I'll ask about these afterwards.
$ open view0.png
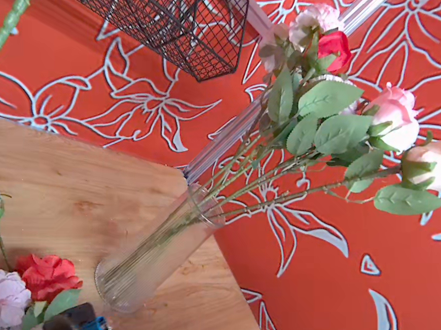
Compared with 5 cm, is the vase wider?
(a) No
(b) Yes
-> (b) Yes
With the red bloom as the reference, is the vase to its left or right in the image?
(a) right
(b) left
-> (a) right
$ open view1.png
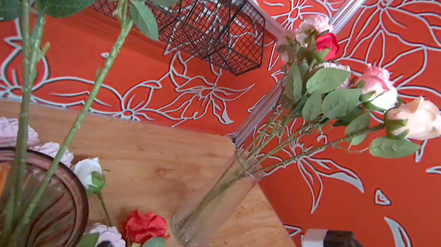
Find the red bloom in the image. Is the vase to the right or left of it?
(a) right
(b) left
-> (b) left
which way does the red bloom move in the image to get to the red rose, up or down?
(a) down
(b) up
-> (a) down
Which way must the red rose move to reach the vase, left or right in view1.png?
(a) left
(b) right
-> (b) right
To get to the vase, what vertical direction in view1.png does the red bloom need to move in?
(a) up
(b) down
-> (b) down
